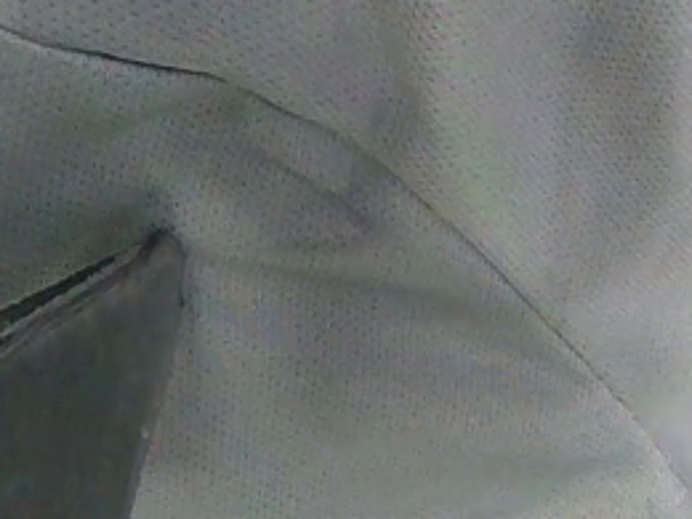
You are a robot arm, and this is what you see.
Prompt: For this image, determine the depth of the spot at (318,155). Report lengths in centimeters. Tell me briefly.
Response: Close to 15.4 centimetres.

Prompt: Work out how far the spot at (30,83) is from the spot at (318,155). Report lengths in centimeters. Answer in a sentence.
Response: That's roughly 4.0 centimetres.

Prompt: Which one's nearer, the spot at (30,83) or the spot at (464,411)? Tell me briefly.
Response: The spot at (30,83).

